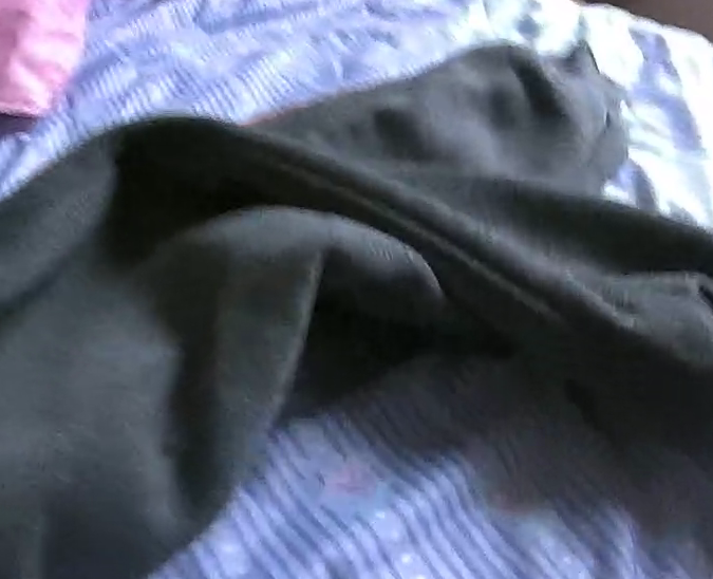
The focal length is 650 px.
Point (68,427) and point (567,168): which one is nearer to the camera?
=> Point (68,427), I think.
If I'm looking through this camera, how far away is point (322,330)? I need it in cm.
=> About 26.8 centimetres from the camera.
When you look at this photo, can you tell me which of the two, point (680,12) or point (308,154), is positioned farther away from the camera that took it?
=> Point (680,12), it's more distant.
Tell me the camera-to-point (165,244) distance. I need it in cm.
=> Roughly 27.2 centimetres.
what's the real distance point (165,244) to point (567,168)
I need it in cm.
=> ~23.3 centimetres
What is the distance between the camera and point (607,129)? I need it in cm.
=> Somewhere near 40.1 centimetres.
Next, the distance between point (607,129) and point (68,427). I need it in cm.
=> The distance is about 36.4 centimetres.
